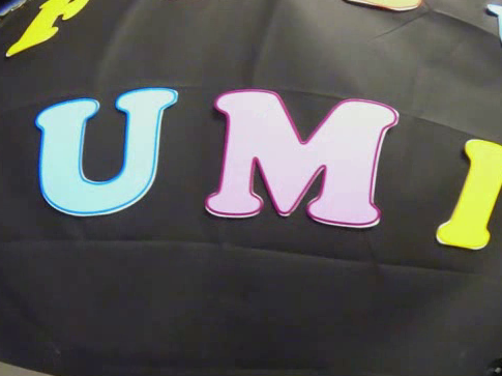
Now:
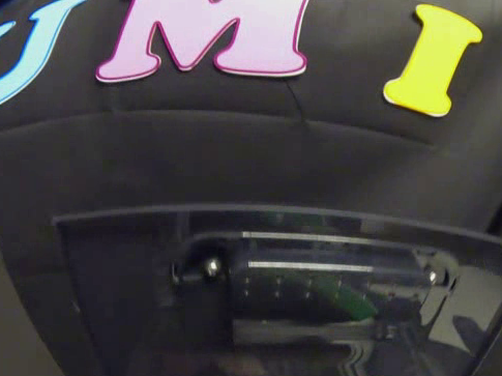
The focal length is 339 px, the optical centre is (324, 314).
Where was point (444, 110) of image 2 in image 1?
[484, 243]
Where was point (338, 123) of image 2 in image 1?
[402, 263]
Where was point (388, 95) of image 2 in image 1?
[441, 238]
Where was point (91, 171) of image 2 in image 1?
[202, 293]
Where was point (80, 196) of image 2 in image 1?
[190, 311]
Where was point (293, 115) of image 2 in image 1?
[368, 258]
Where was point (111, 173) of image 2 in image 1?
[219, 297]
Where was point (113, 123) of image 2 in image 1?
[221, 256]
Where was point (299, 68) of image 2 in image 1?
[374, 221]
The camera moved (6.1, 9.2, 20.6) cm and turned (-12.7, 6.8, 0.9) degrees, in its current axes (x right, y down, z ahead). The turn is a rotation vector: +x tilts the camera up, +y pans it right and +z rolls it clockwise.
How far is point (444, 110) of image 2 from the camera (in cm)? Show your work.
In image 1: (484, 243)
Lens distortion: too large to triangulate
Depth ≈ 53.0 cm
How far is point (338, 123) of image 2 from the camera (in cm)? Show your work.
In image 1: (402, 263)
Lens distortion: too large to triangulate
Depth ≈ 52.2 cm
